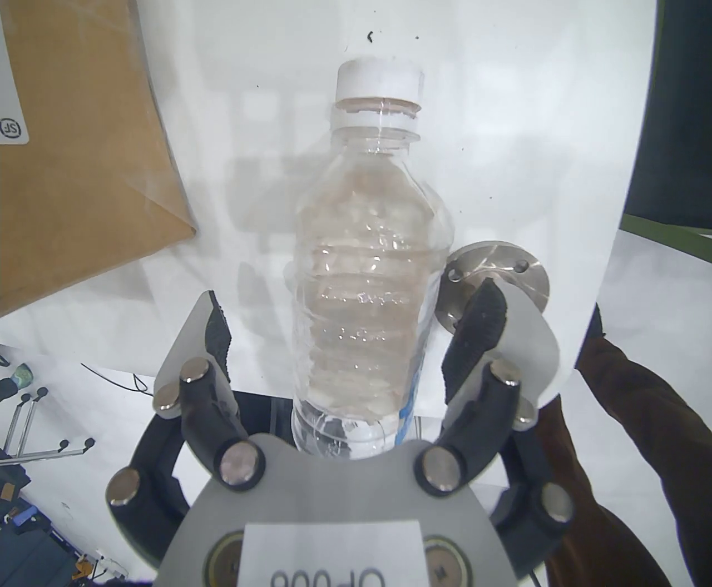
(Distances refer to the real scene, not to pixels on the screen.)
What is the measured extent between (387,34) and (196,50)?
0.094 meters

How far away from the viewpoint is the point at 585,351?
64.5cm

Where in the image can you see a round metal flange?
[491,271]

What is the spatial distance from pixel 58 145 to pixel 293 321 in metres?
0.139

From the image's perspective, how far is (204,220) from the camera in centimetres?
16.4

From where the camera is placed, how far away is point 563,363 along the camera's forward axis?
14.5cm

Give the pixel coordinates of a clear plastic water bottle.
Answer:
(366, 267)

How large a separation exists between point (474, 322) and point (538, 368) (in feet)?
0.083

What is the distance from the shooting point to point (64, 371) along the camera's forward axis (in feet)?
4.789

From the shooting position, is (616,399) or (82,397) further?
(82,397)

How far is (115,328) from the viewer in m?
0.228

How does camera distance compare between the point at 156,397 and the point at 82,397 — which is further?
the point at 82,397

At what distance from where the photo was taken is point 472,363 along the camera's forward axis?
8.8cm

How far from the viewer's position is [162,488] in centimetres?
6.6

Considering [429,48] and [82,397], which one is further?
[82,397]

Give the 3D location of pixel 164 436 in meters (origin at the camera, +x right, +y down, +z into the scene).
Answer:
(-0.053, 0.046, 0.076)

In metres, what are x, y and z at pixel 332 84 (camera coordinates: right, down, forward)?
(-0.006, -0.089, 0.118)

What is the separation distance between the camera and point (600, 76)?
0.094 m

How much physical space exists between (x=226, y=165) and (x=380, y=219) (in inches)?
4.04
